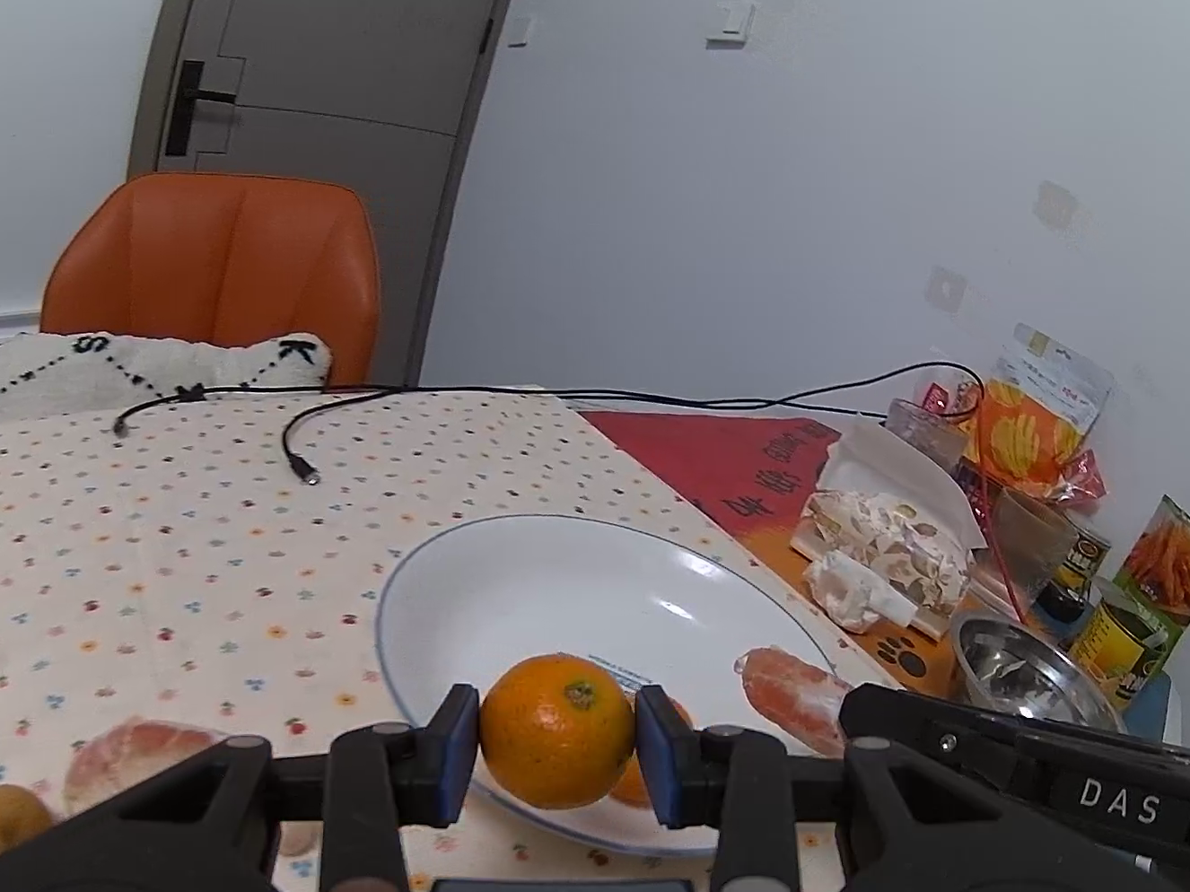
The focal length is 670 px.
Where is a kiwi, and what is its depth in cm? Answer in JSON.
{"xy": [21, 807], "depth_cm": 14.2}
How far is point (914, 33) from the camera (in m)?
0.640
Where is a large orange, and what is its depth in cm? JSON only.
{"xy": [555, 726], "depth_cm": 12.9}
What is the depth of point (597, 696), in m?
0.136
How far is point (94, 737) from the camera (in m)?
0.195
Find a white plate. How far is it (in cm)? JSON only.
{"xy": [494, 592], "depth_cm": 31.2}
